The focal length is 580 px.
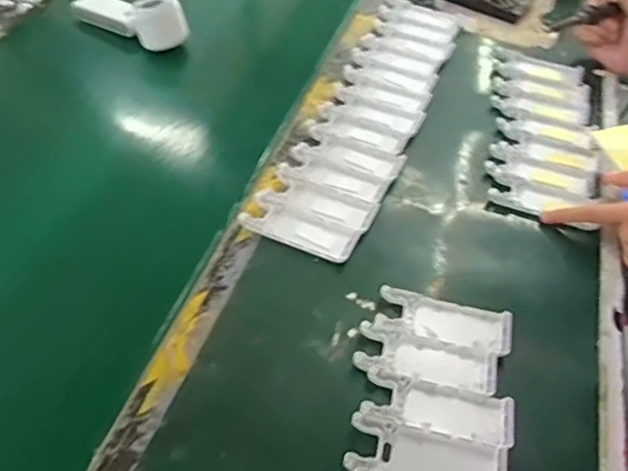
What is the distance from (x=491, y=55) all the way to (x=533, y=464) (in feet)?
1.703

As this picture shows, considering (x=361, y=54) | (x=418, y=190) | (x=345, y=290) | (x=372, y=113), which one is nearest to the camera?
(x=345, y=290)

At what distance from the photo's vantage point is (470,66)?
2.369 feet

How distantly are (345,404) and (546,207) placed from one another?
28.9 centimetres

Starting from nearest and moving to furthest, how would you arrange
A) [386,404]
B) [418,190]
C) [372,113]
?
[386,404] < [418,190] < [372,113]

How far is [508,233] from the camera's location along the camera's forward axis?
0.539 m

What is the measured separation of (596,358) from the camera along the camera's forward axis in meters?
0.467

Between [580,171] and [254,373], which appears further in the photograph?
[580,171]

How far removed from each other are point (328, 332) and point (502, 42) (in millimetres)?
524

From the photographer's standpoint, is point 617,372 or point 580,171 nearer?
point 617,372

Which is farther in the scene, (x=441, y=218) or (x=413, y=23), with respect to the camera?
(x=413, y=23)

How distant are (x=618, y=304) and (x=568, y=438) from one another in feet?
0.500

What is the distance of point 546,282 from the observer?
1.660 ft

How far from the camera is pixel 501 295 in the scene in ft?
1.614

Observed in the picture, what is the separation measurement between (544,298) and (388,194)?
17.2 centimetres

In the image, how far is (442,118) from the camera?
0.652 m

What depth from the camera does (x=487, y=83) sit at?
0.701 m

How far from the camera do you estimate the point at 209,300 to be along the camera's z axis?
1.604ft

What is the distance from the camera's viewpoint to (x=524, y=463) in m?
0.410

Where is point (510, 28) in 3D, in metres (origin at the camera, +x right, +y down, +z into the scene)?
(0.274, -0.289, 0.814)

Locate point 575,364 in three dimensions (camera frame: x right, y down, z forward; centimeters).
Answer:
(20.6, 10.2, 46.0)

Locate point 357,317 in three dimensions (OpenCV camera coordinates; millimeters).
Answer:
(35, 68, 481)

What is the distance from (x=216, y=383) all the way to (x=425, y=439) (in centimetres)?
15.6
